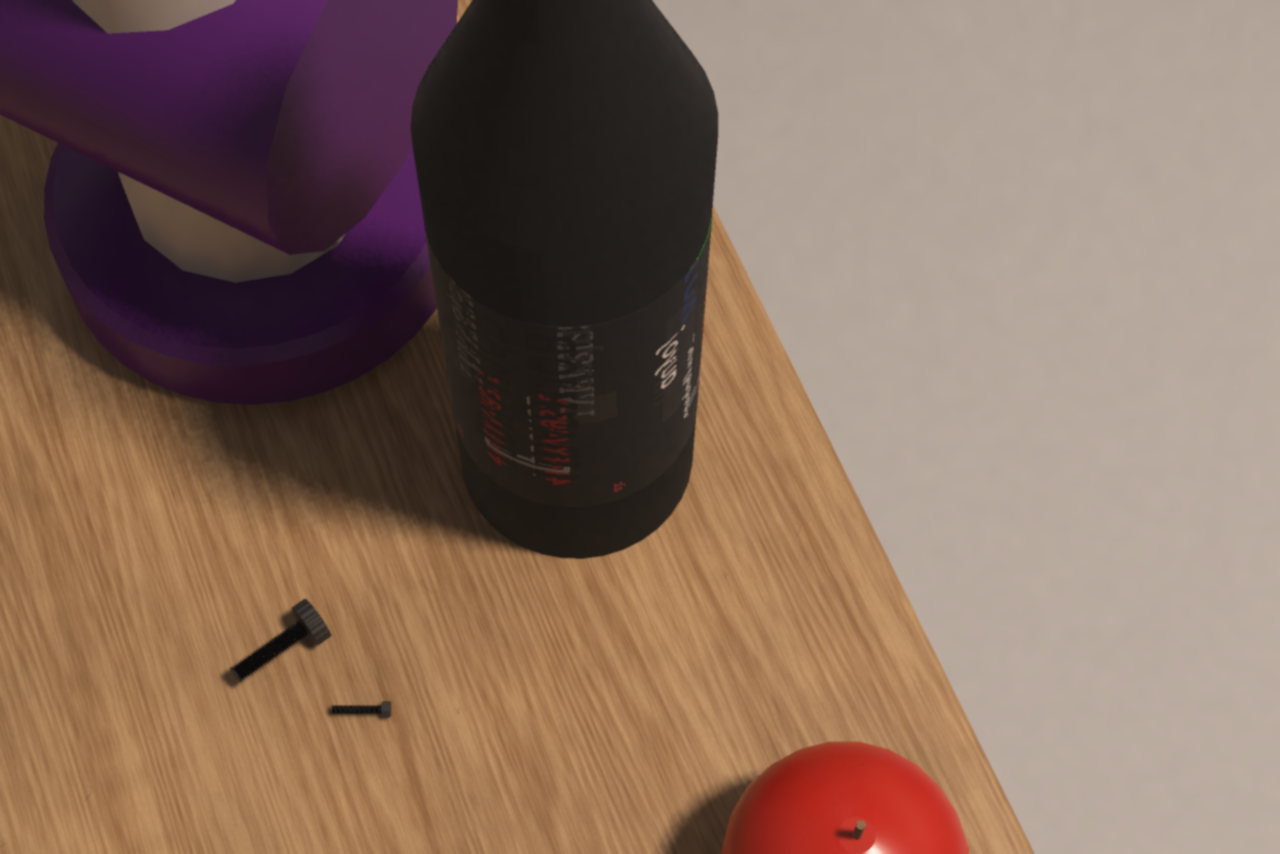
Camera-to-bolt at pixel (x=364, y=709) range, in mm? Tell me briefly.

Roughly 629 millimetres from the viewpoint.

Camera-to-point at (x=462, y=0) range, in mm? Tell me briefly.

Roughly 755 millimetres from the viewpoint.

Camera-to-point at (x=91, y=275) range, in mm? Tell me briefly.

Roughly 660 millimetres from the viewpoint.

Camera-to-point at (x=1054, y=717) range, in mm? Tell me briefly.

Roughly 1525 millimetres from the viewpoint.

